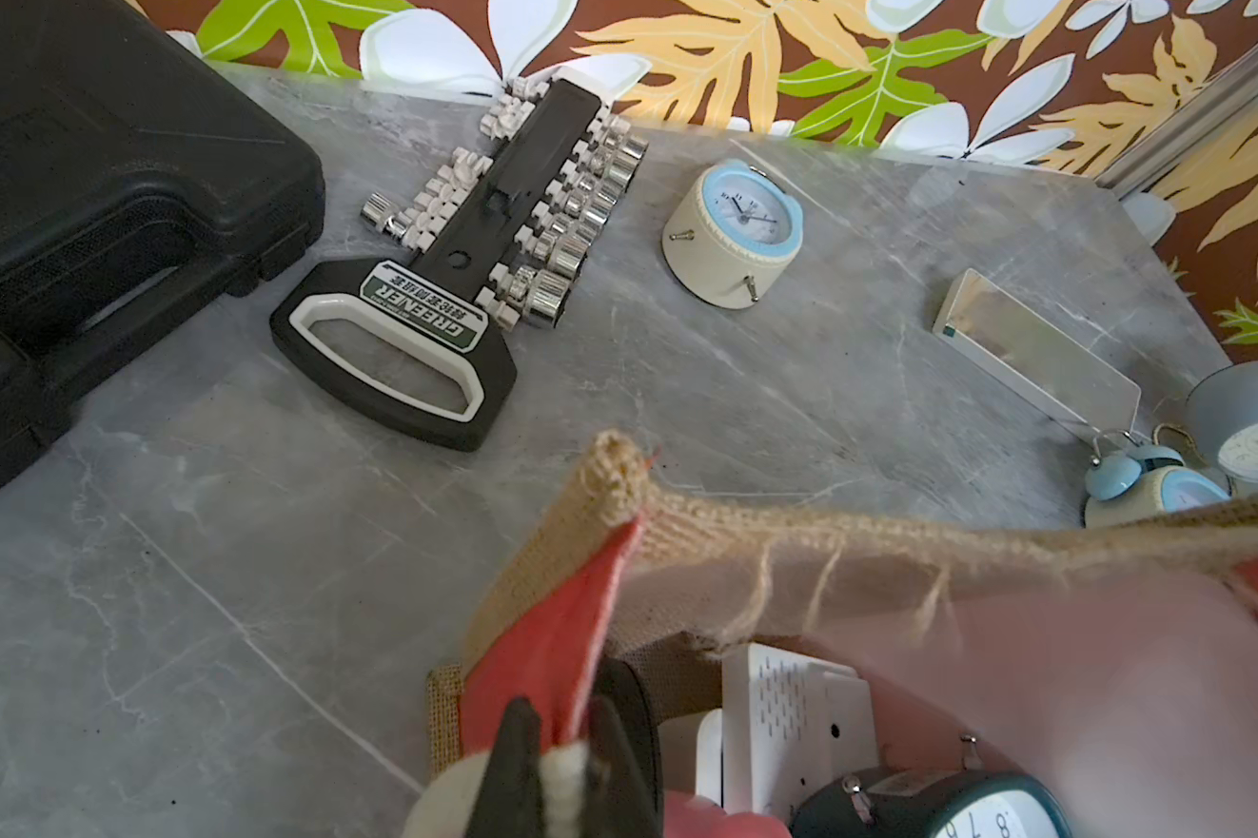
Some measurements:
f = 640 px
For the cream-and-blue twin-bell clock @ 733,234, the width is 0.077 m.
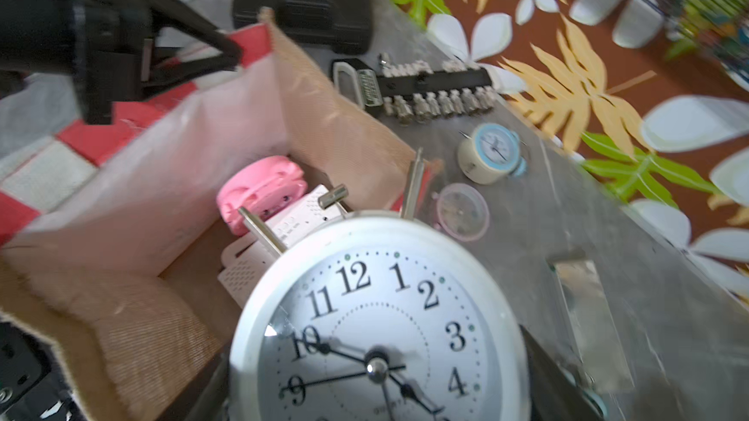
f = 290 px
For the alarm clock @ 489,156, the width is 0.098 m.
